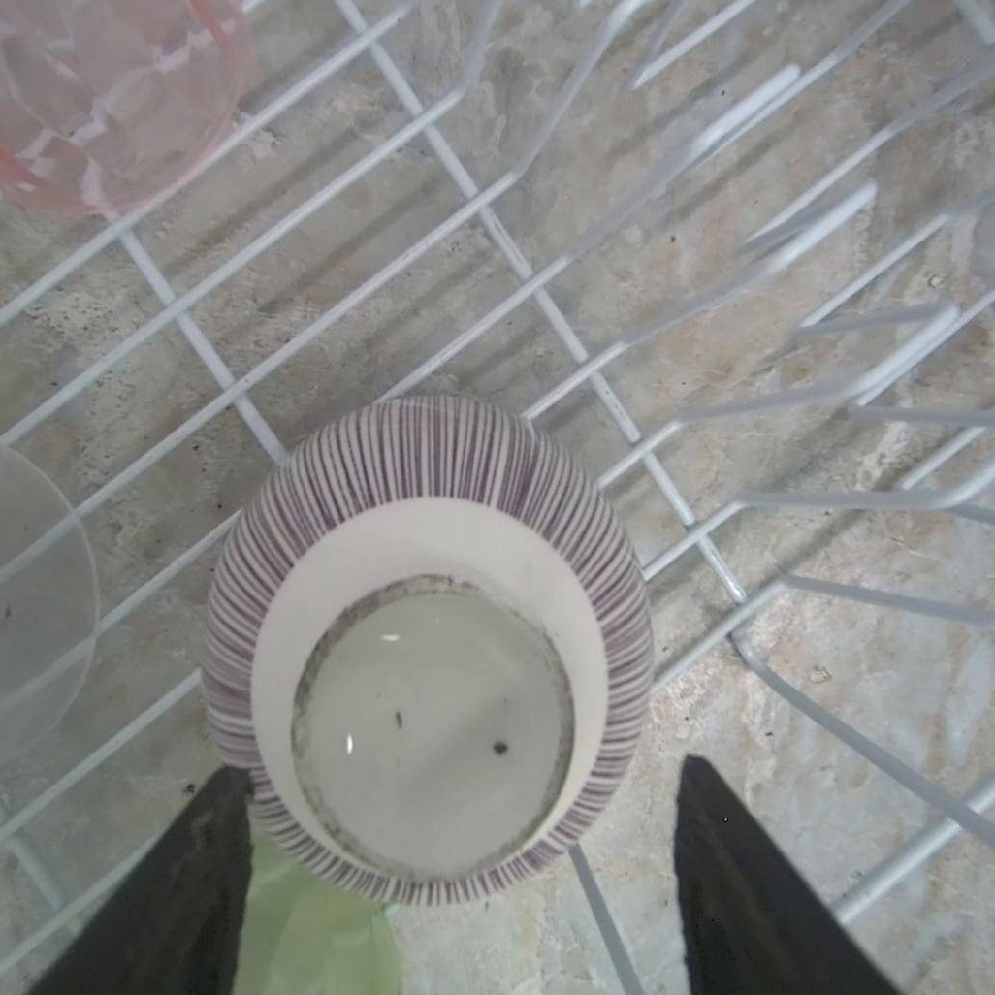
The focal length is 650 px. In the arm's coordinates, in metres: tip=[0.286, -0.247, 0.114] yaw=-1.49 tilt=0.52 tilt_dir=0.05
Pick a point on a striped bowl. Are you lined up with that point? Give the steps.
Striped bowl: at (430, 638)
Going straight down, the gripper lands at: (441, 747)
Error right in the picture ≈ -0.002 m
Error up in the picture ≈ 0.017 m
Picture right, in the arm's axes = (cos(yaw), sin(yaw)) = (cos(-1.49), sin(-1.49)) = (0.081, -0.997)
Picture up, in the arm's axes = (-sin(yaw), cos(yaw)) = (0.997, 0.081)
Move = error right × picture right + error up × picture up = -0.002 × (0.081, -0.997) + 0.017 × (0.997, 0.081) = (0.017, 0.003) m
Goal = tip + move = (0.286, -0.247) + (0.017, 0.003) = (0.303, -0.244) m
Length of the move = √(0.017² + 0.003²) = 0.017 m
Lined up (within 0.02 m)? 0.017 < 0.02, so yes
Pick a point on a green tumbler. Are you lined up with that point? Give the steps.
Green tumbler: at (318, 918)
Going straight down, the gripper lands at: (441, 747)
Error right in the picture ≈ -0.029 m
Error up in the picture ≈ -0.058 m
Picture right, in the arm's axes = (cos(yaw), sin(yaw)) = (cos(-1.49), sin(-1.49)) = (0.081, -0.997)
Picture up, in the arm's axes = (-sin(yaw), cos(yaw)) = (0.997, 0.081)
Move = error right × picture right + error up × picture up = -0.029 × (0.081, -0.997) + (-0.058) × (0.997, 0.081) = (-0.060, 0.024) m
Goal = tip + move = (0.286, -0.247) + (-0.060, 0.024) = (0.226, -0.223) m
Length of the move = √((-0.060)² + 0.024²) = 0.065 m
Lined up (within 0.02 m)? 0.065 ≥ 0.02, so no
